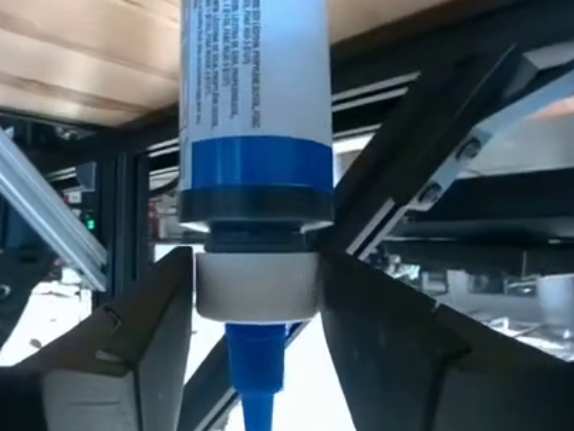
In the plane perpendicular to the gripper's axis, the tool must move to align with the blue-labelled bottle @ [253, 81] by 0.2 inches left and 1.7 inches up.
